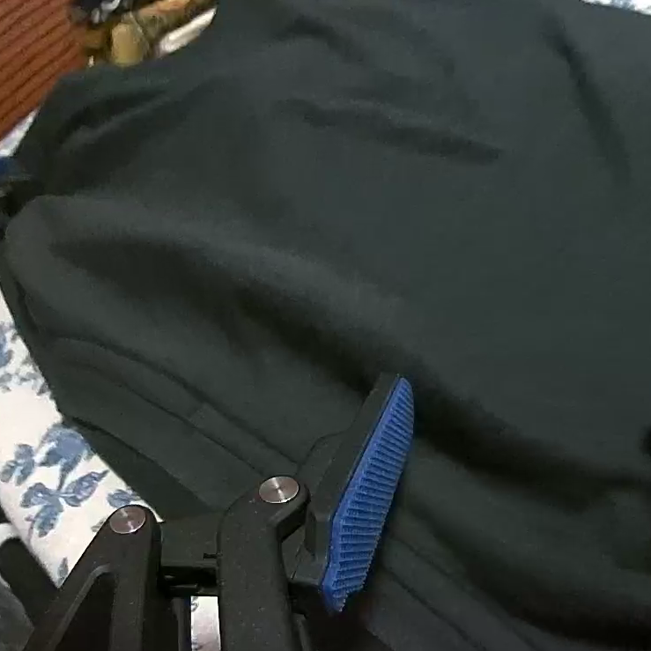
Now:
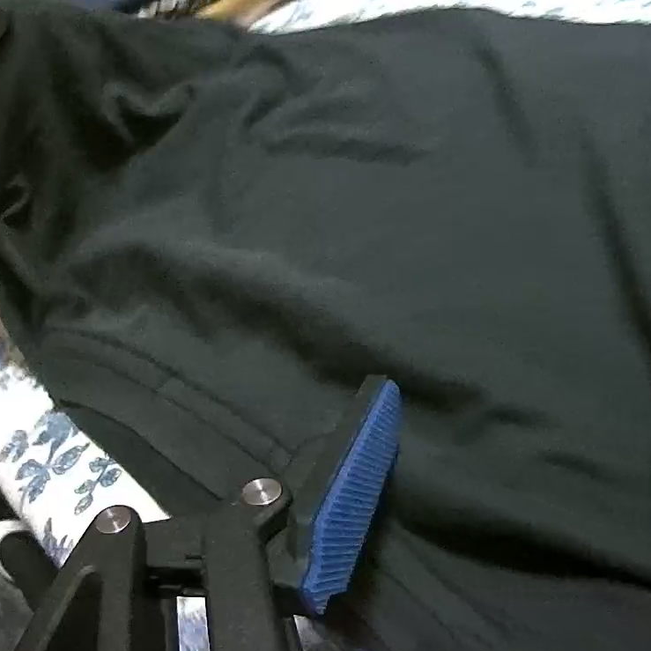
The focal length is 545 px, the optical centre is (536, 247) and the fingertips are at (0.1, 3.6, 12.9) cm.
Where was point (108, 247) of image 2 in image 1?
[128, 238]
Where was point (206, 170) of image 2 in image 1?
[242, 152]
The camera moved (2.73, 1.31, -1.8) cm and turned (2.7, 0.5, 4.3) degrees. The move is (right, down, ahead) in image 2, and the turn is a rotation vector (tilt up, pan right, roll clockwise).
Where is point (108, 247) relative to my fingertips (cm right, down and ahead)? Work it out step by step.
In image 1: (128, 238)
Lens distortion: large, but it mostly cancels out here
Corrected for the turn = (128, 238) rotated by (-2.7, -0.5, -4.3) degrees = (121, 295)
Shift in y = 295 - 247 = 48 px
Pixels from centre = 295 - 247 = 48 px
Depth = (focal length * move down - pixels from centre * move ahead) / shift = (545 * 1.31 - 48 * (-1.8)) / 48 = (713.95 - (-86.4)) / 48 = 800.35 / 48 = 16.7 cm
Right of the camera: about -17.0 cm
Down from the camera: about 0.0 cm
From the fingertips = (right, down, depth) - fingertips = (-17.0, 0.0, 16.7) - (0.1, 3.6, 12.9) = (-17.1, -3.6, 3.8) cm
Would the fingertips close on that exact spot? no
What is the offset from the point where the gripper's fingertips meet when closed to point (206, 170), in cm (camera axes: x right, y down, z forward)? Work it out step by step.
In image 1: (242, 152)
Lens distortion: too large to triangulate
Estimated depth: about 21.5 cm
Right of the camera: about -15.1 cm
Down from the camera: about -3.6 cm
From the fingertips = (right, down, depth) - fingertips = (-15.1, -3.6, 21.5) - (0.1, 3.6, 12.9) = (-15.2, -7.2, 8.6) cm
Would the fingertips close on that exact spot? no
